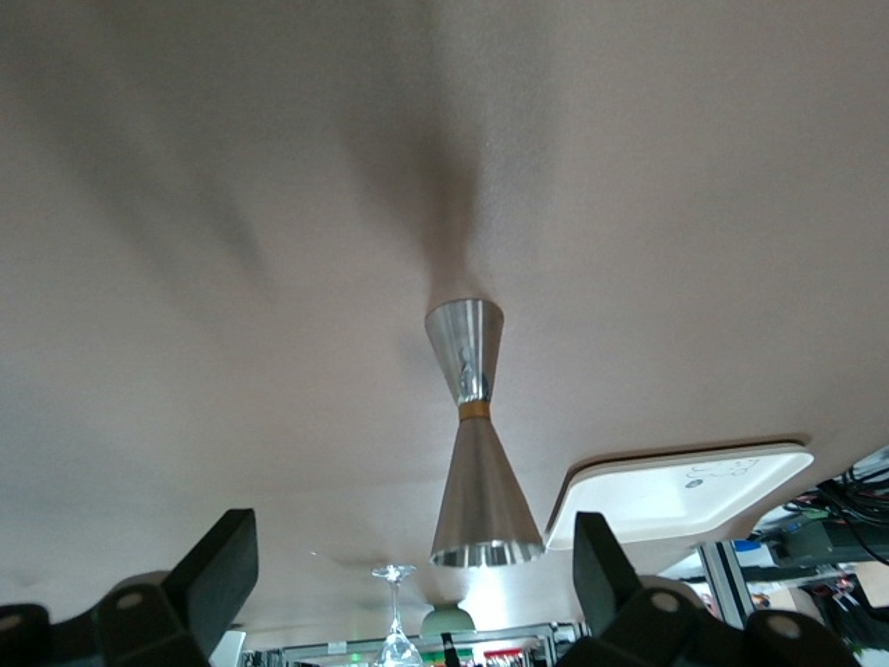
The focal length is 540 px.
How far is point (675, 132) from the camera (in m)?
0.191
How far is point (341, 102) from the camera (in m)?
0.170
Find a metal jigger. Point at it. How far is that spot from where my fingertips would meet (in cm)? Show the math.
Where the fingertips would meet: pixel (415, 543), depth: about 16.4 cm
Metal jigger: pixel (486, 521), depth: about 20.2 cm
Forward = object depth - fingertip depth = 20.2 - 16.4 = 3.8 cm
Right of the fingertips: about 2.5 cm
Down from the fingertips: about 0.6 cm
Distance = sqrt(forward^2 + right^2 + down^2) = sqrt(3.8^2 + 2.5^2 + 0.6^2) = 4.6 cm
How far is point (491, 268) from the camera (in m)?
0.245
